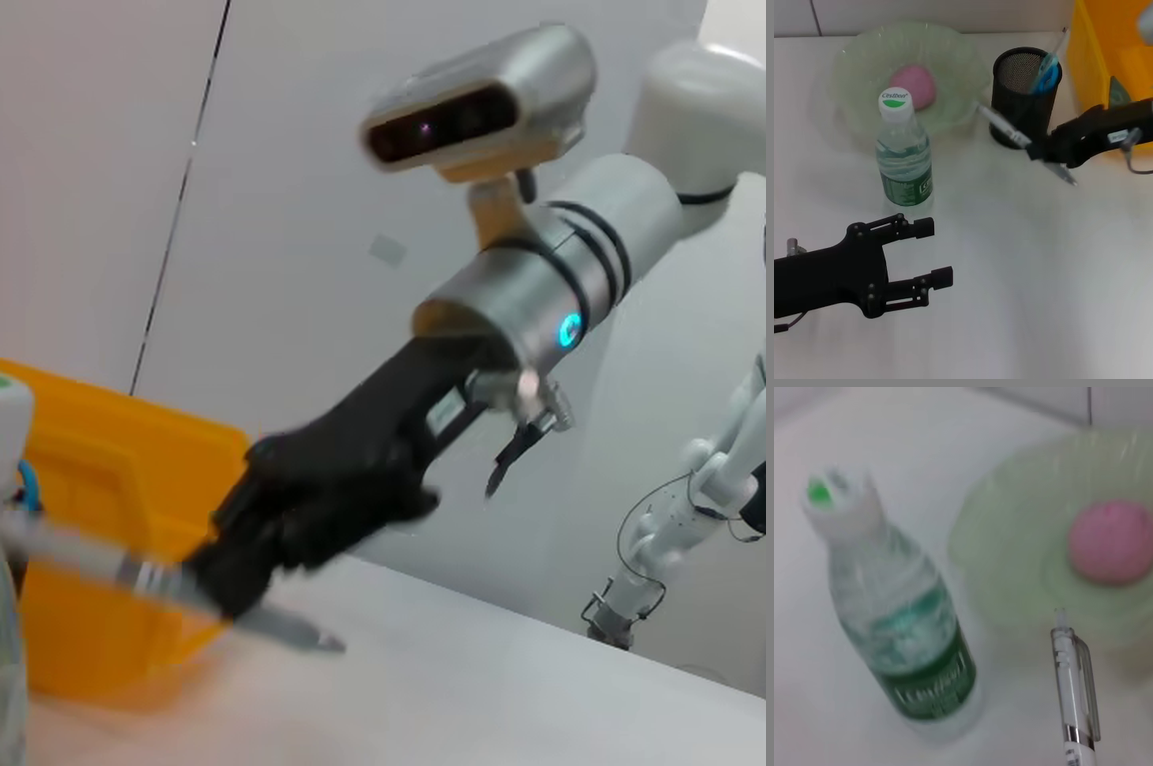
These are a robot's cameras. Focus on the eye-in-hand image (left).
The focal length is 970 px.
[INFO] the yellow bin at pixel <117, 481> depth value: 42 cm.
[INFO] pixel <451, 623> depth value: 71 cm.
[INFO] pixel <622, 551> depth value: 204 cm.
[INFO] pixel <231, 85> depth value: 84 cm.
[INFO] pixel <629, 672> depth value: 71 cm.
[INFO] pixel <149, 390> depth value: 86 cm.
